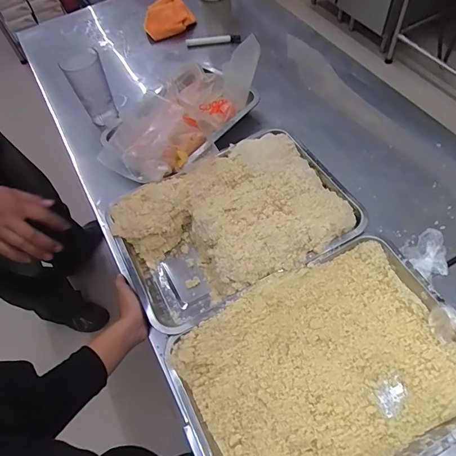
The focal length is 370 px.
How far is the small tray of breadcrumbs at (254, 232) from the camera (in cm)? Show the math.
Opposite edges: (143, 305), (348, 190)
Physical size: about 40.1 cm
Apparent size = sqrt((348 - 143)^2 + (305 - 190)^2) = 235 px
Depth = focal length * physical size / apparent size = 370 * 40.1 / 235 = 63.1 cm
